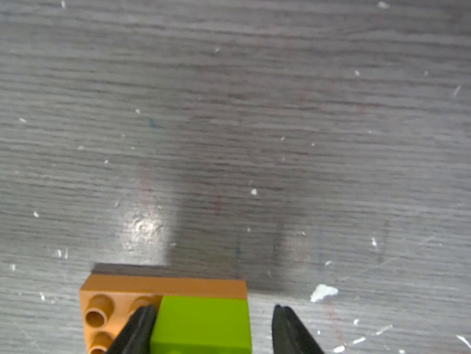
Estimate depth: the lime green lego brick at pixel column 202, row 338. Measure in inches. Leave out the unit. 3.1
how far to the tan oblong lego brick at pixel column 113, row 296 from gripper tips in each direction
Measure in inches. Leave out the unit. Count right and up and forward as positive. [-1.6, 0.2, 0.2]
